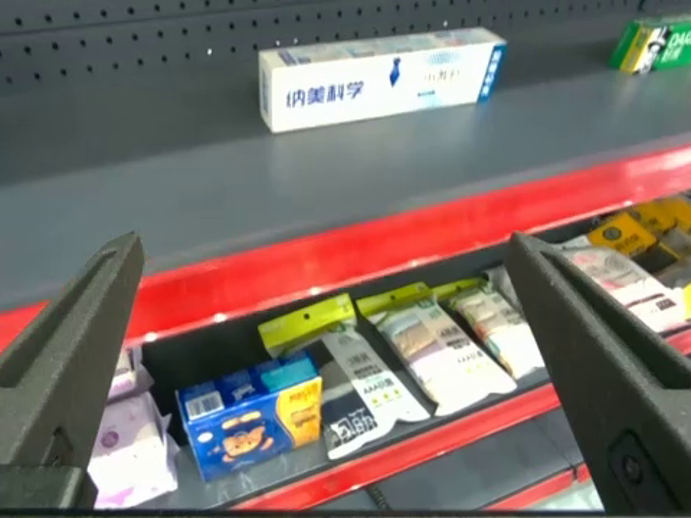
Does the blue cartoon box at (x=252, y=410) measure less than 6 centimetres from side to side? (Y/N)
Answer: N
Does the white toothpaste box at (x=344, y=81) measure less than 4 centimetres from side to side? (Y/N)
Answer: N
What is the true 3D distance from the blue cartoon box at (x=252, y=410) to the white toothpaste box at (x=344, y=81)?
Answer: roughly 36 centimetres
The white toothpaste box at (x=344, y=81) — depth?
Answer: roughly 39 centimetres
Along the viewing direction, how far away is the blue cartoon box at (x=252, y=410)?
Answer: roughly 53 centimetres
